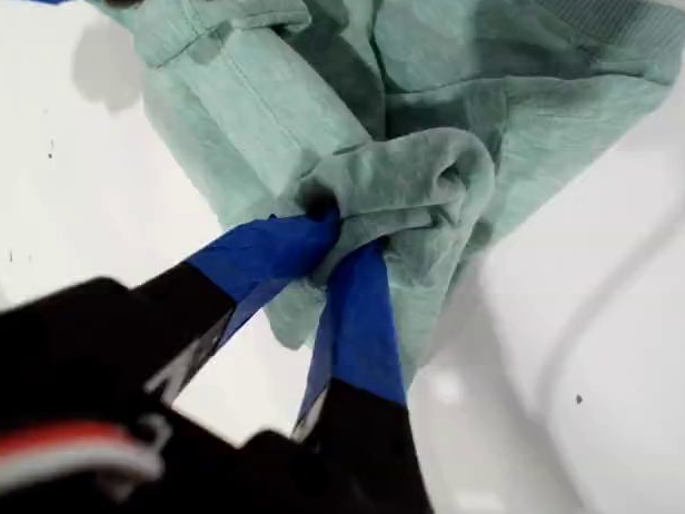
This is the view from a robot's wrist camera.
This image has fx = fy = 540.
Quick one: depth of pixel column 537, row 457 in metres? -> 0.219 m
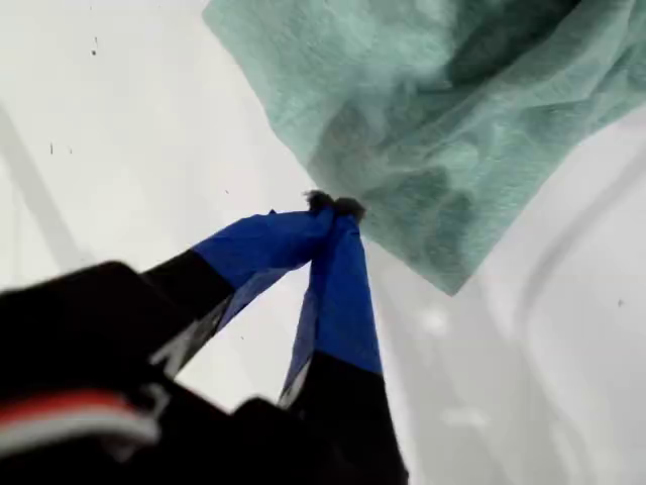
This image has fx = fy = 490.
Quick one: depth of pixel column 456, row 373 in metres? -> 0.232 m
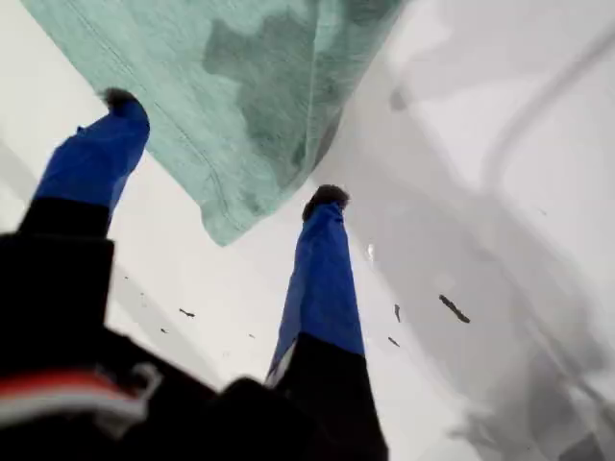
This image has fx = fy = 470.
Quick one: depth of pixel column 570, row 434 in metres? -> 0.203 m
